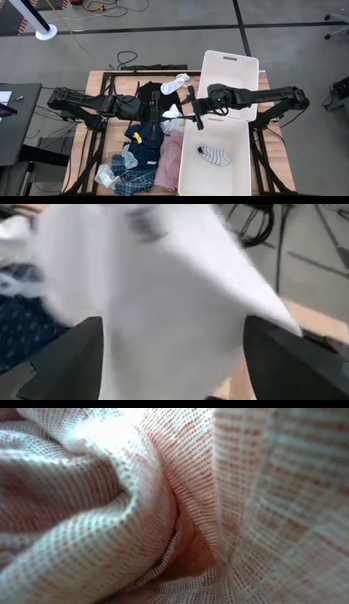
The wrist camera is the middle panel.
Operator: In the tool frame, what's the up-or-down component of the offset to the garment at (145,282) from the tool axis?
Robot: 19 millimeters up
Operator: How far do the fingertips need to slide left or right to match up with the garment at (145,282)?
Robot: 8 millimeters to the left
